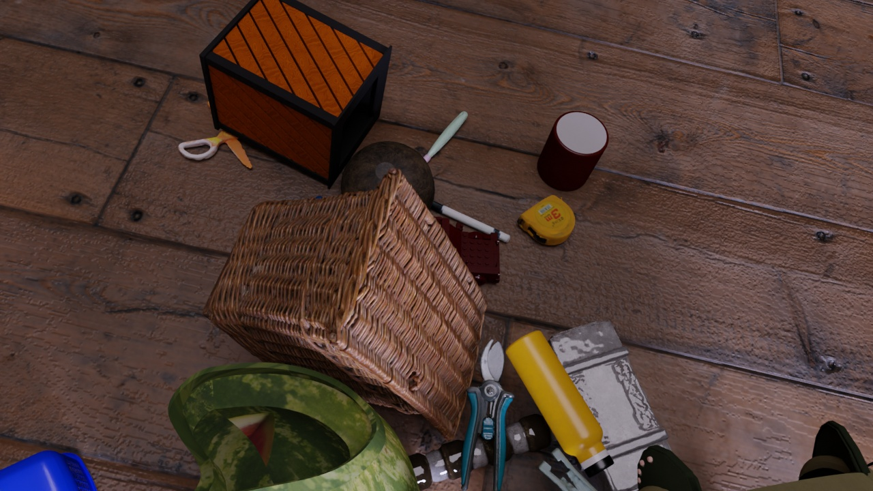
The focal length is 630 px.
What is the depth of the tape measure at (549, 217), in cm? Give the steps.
Edge pixels: (530, 207), (567, 238)
Physical size ~ 6.3 cm
Apparent size = sqrt((567 - 530)**2 + (238 - 207)**2) = 48 px
Depth = focal length * physical size / apparent size = 630 * 6.3 / 48 = 82.7 cm
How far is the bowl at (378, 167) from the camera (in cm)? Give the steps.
Edge pixels: (341, 172), (434, 187)
Physical size ~ 11.8 cm
Apparent size = sqrt((434 - 341)**2 + (187 - 172)**2) = 94 px
Depth = focal length * physical size / apparent size = 630 * 11.8 / 94 = 79.1 cm
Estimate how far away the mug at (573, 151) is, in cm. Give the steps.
Edge pixels: (590, 113), (556, 189)
Physical size ~ 11.2 cm
Apparent size = sqrt((590 - 556)**2 + (189 - 113)**2) = 83 px
Depth = focal length * physical size / apparent size = 630 * 11.2 / 83 = 85.0 cm
